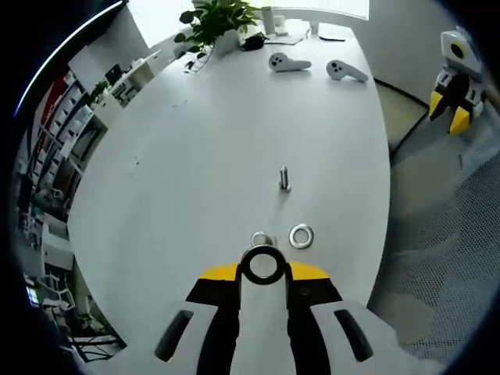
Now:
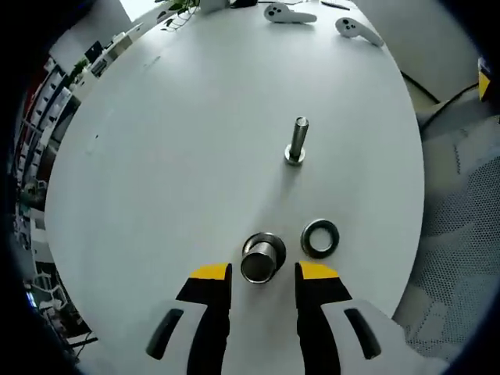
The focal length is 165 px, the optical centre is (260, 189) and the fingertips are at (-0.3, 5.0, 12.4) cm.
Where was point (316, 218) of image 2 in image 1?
[299, 225]
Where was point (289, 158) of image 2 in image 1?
[281, 187]
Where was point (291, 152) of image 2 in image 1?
[282, 184]
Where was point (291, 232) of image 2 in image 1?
[281, 237]
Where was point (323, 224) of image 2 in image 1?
[303, 228]
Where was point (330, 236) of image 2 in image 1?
[307, 235]
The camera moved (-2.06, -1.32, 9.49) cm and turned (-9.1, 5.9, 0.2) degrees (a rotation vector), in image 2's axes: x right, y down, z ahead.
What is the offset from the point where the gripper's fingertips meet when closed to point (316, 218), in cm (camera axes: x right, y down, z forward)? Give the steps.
Match in image 1: (299, 225)
Lens distortion: small
Without the rotation = (299, 225) rotated by (9.1, -5.9, -0.2) degrees = (281, 198)
Parallax in x = 281 - 316 = -35 px
Pixels from centre = 281 - 260 = 21 px
Depth = (focal length * move right - pixels from centre * move ahead) / parallax = (165 * (-2.06) - 21 * 9.49) / (-35) = (-339.9 - 199.29) / (-35) = -539.19 / (-35) = 15.4 cm
Right of the camera: about 5.5 cm
Down from the camera: about 2.8 cm
Offset = (right, down, depth) - fingertips = (5.5, 2.8, 15.4) - (-0.3, 5.0, 12.4) = (5.8, -2.2, 3.0) cm
Between the fingers? no
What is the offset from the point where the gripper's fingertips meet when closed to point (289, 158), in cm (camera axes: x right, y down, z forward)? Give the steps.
Match in image 1: (281, 187)
Lens distortion: small
Without the rotation = (281, 187) rotated by (9.1, -5.9, -0.2) degrees = (264, 161)
Parallax in x = 264 - 289 = -25 px
Pixels from centre = 264 - 260 = 4 px
Depth = (focal length * move right - pixels from centre * move ahead) / parallax = (165 * (-2.06) - 4 * 9.49) / (-25) = (-339.9 - 37.96) / (-25) = -377.86 / (-25) = 15.1 cm
Right of the camera: about 2.7 cm
Down from the camera: about -3.0 cm
Offset = (right, down, depth) - fingertips = (2.7, -3.0, 15.1) - (-0.3, 5.0, 12.4) = (3.0, -8.0, 2.7) cm
Between the fingers? no
